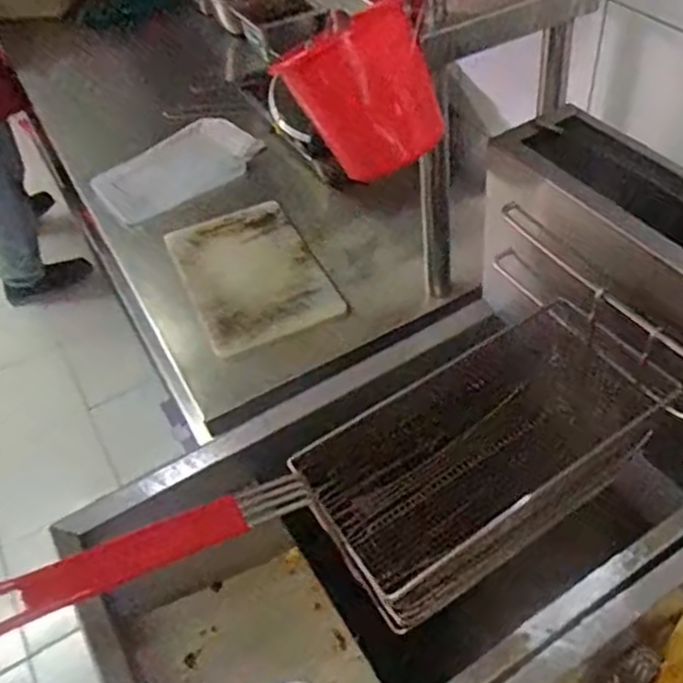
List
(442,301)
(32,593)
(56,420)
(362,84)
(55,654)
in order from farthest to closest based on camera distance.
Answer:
(56,420) > (55,654) > (442,301) > (362,84) > (32,593)

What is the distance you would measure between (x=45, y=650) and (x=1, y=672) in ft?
0.29

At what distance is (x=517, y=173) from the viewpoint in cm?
78.9

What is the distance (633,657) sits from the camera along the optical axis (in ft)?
2.55

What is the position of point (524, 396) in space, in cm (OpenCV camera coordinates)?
(20.3, 6.0, 76.6)

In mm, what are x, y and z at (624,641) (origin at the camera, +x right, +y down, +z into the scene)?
(324, 342, 790)

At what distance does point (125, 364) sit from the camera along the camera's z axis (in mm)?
2120

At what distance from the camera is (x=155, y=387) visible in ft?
6.92

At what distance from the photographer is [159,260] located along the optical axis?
1.10m

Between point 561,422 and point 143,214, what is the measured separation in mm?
762

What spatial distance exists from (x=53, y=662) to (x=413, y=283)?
1185 millimetres

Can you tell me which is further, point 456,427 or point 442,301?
point 442,301

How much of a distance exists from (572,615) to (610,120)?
62.5cm

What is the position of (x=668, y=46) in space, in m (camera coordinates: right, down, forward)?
(0.391, -0.353, 0.808)

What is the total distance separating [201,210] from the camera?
1.20 m

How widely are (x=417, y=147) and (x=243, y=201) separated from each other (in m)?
0.51

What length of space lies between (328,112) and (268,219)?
41.1 centimetres

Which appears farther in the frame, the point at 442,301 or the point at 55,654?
the point at 55,654

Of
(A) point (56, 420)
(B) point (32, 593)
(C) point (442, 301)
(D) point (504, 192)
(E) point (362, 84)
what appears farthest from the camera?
(A) point (56, 420)

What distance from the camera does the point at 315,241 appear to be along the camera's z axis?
1.12 m

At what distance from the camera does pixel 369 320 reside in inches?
39.96

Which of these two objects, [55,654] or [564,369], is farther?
[55,654]

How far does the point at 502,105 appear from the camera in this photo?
114.0 cm
